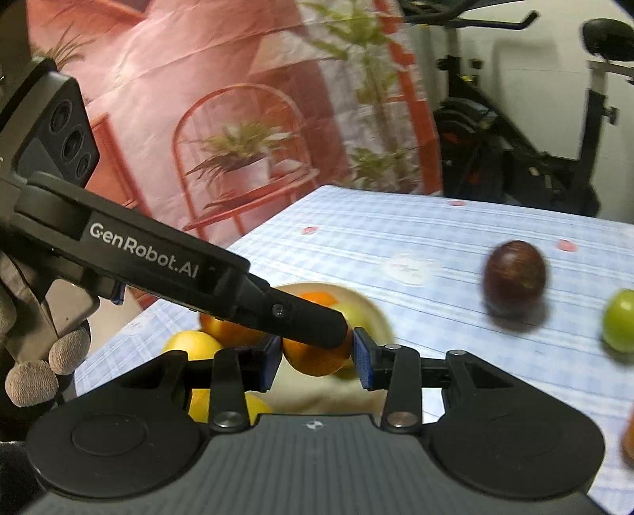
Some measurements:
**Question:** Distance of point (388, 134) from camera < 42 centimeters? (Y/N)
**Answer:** N

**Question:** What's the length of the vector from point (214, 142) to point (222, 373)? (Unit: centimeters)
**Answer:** 83.9 centimeters

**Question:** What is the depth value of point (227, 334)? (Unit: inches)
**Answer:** 8.9 inches

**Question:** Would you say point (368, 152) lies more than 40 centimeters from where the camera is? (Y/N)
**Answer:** Y

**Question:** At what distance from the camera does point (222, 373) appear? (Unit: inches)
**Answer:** 3.0 inches

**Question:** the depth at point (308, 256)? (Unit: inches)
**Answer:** 14.9 inches

